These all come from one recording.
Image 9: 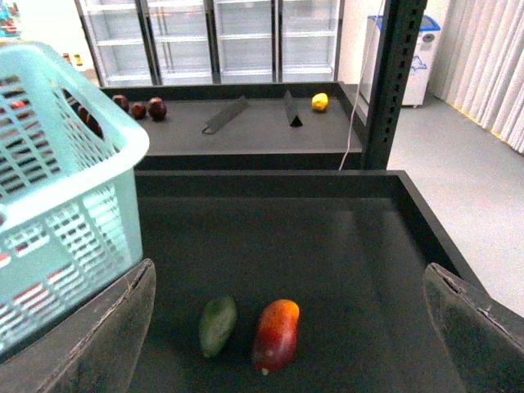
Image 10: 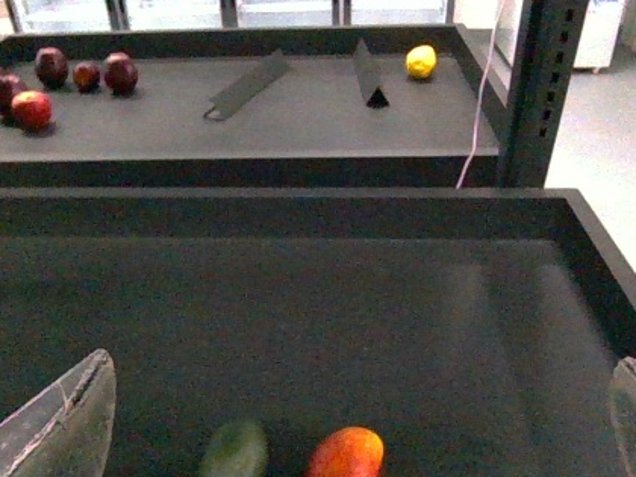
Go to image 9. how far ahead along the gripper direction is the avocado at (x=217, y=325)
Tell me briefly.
Estimated 25.5 centimeters.
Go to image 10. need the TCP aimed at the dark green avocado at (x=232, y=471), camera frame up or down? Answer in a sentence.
It's down.
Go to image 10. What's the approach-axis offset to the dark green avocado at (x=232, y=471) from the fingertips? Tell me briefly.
Around 25.6 centimeters to go.
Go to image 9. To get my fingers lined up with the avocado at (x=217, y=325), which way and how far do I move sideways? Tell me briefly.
Roughly 7.7 centimeters to the left for the avocado at (x=217, y=325).
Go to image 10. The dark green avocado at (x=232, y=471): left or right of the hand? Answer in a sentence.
For the dark green avocado at (x=232, y=471), it's left.
